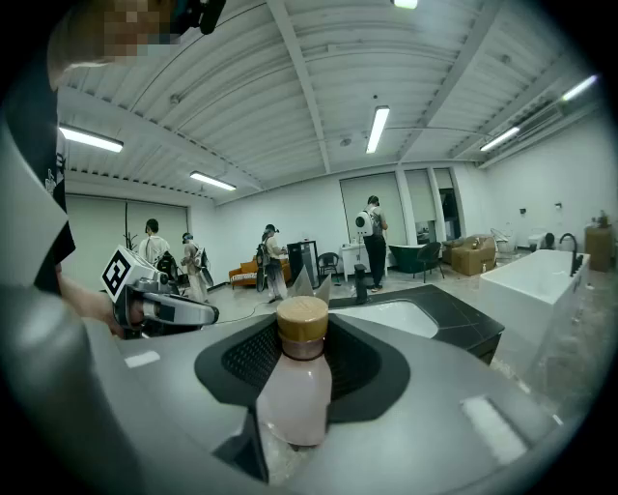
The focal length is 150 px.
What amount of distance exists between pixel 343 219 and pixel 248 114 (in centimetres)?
296.2

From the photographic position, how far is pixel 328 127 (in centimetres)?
199.7

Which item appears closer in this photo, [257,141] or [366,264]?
[257,141]

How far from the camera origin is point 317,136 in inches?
87.45

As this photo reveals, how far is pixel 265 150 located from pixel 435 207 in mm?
4379

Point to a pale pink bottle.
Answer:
(294, 392)

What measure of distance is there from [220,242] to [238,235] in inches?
30.50

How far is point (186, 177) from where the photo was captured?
249.8cm

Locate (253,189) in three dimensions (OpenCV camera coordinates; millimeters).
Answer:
(-1547, -1534, 3871)

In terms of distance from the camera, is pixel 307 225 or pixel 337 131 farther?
pixel 307 225

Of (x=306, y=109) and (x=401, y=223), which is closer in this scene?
(x=306, y=109)

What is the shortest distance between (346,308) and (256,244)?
151.74 inches

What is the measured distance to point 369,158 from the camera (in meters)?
3.16

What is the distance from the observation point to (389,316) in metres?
0.53

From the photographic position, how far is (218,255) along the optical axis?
427.3 cm

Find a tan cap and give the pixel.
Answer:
[301,322]

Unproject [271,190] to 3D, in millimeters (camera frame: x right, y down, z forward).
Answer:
(-1023, -1501, 3935)

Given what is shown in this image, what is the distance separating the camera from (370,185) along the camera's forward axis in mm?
3541

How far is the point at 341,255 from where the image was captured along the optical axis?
358.7 centimetres
